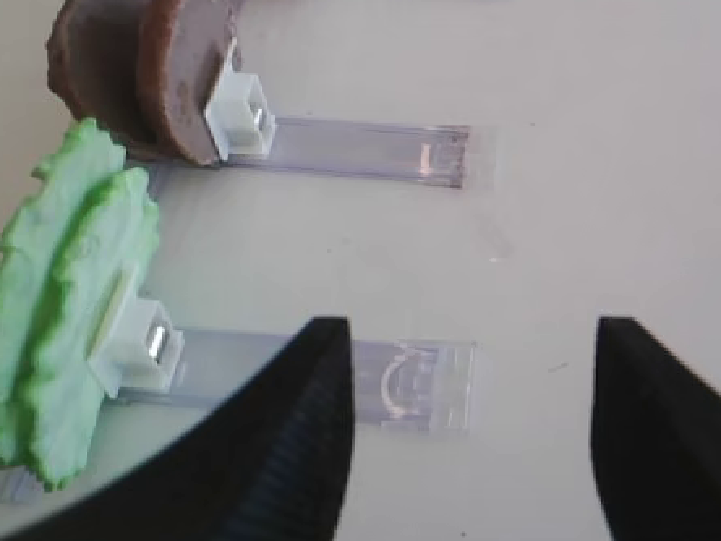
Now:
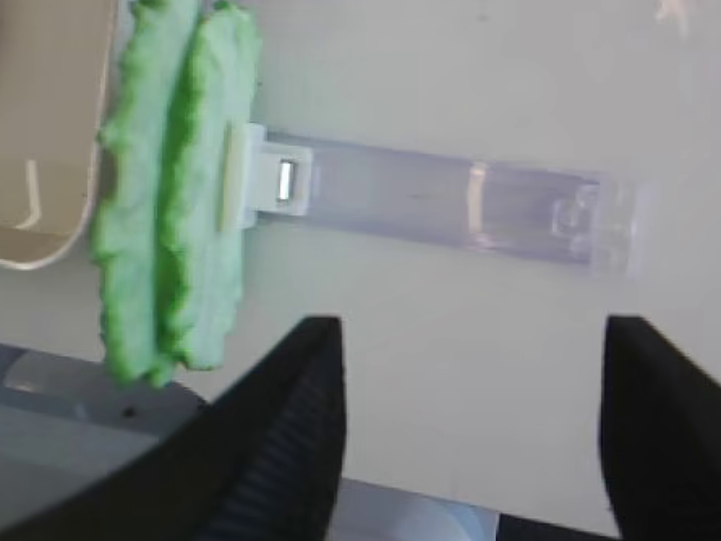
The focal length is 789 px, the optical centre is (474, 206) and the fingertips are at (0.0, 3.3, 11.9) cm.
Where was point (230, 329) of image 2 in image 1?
[80, 471]
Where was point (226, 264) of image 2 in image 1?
[84, 409]
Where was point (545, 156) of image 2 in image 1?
[391, 332]
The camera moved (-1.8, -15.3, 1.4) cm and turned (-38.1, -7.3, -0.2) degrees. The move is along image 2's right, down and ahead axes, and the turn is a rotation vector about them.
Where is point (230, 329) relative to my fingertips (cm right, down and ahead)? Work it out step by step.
Match in image 1: (80, 471)
Lens distortion: small
Corrected for the turn = (80, 471) rotated by (38.1, 7.3, 0.2) degrees = (199, -76)
Shift in y = -76 - 329 = -405 px
Pixels from centre = -76 - 206 = -282 px
Depth = (focal length × move down - pixels from centre × move ahead) / shift = (789 × (-15.3) - (-282) × 1.4) / (-405) = (-12071.7 - (-394.8)) / (-405) = -11676.9 / (-405) = 28.8 cm
Right of the camera = (x - centre x) × depth / focal length = (230 - 474) × 28.8 / 789 = -8.9 cm
Down from the camera = (y - centre y) × depth / focal length = (329 - 206) × 28.8 / 789 = 4.5 cm
Offset = (right, down, depth) - fingertips = (-8.9, 4.5, 28.8) - (0.0, 3.3, 11.9) = (-8.9, 1.2, 16.9) cm
Between the fingers? no
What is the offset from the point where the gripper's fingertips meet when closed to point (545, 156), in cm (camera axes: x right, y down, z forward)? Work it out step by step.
Match in image 1: (391, 332)
Lens distortion: small
Corrected for the turn = (391, 332) rotated by (38.1, 7.3, 0.2) degrees = (492, -232)
Shift in y = -232 - 156 = -388 px
Pixels from centre = -232 - 206 = -438 px
Depth = (focal length × move down - pixels from centre × move ahead) / shift = (789 × (-15.3) - (-438) × 1.4) / (-388) = (-12071.7 - (-613.2)) / (-388) = -11458.5 / (-388) = 29.5 cm
Right of the camera = (x - centre x) × depth / focal length = (545 - 474) × 29.5 / 789 = 2.7 cm
Down from the camera = (y - centre y) × depth / focal length = (156 - 206) × 29.5 / 789 = -1.9 cm
Offset = (right, down, depth) - fingertips = (2.7, -1.9, 29.5) - (0.0, 3.3, 11.9) = (2.7, -5.2, 17.6) cm
Between the fingers? no
